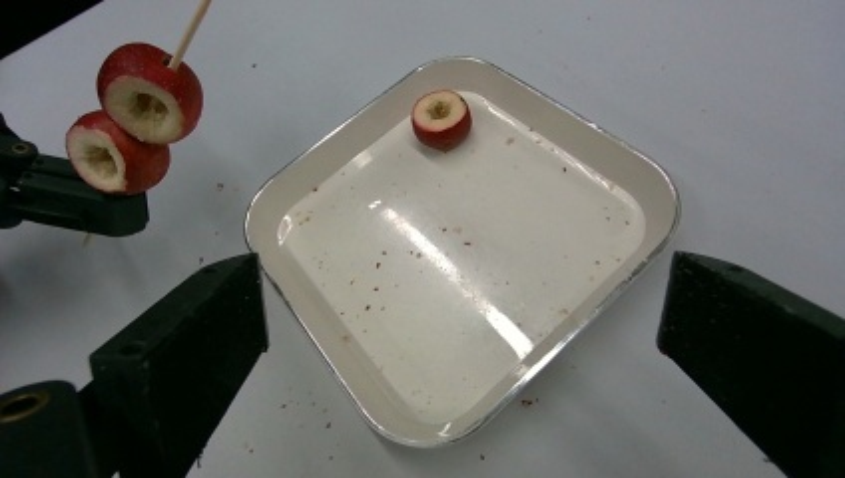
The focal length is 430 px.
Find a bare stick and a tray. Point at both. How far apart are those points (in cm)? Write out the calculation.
Bare stick: pixel (180, 52), depth ≈ 14.0 cm
Tray: pixel (447, 257), depth ≈ 19.1 cm
Offset in the image plane ≈ 11.3 cm
Depth offset = 19.1 − 14.0 = 5.1 cm
Distance = √(offset in the image plane² + depth offset²) = √(11.3² + 5.1²) = 12.4 cm
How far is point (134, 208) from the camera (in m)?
0.175
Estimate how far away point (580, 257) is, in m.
0.179
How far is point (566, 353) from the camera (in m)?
0.165
